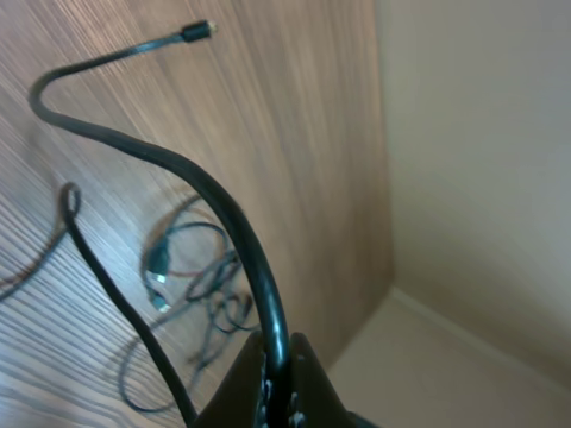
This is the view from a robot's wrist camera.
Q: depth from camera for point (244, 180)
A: approximately 50.0 cm
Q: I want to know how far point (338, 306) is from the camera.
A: approximately 88.5 cm
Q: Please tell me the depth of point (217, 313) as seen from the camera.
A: approximately 57.1 cm
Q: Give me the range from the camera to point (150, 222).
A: approximately 42.1 cm
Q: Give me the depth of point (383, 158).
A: approximately 75.4 cm
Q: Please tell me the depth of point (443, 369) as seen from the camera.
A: approximately 93.6 cm
